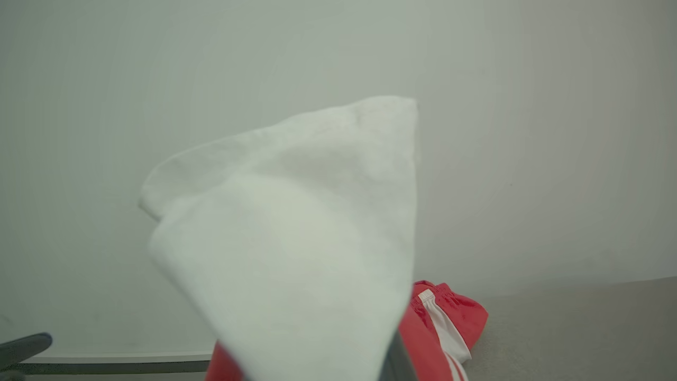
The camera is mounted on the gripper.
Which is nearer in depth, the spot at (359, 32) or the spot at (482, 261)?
spot at (359, 32)
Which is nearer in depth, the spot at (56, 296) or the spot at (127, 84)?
spot at (127, 84)
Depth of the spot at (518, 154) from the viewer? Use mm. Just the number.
658
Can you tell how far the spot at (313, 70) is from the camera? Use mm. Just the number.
598
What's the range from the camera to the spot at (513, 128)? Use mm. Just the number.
642
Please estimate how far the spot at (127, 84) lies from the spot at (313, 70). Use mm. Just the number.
432
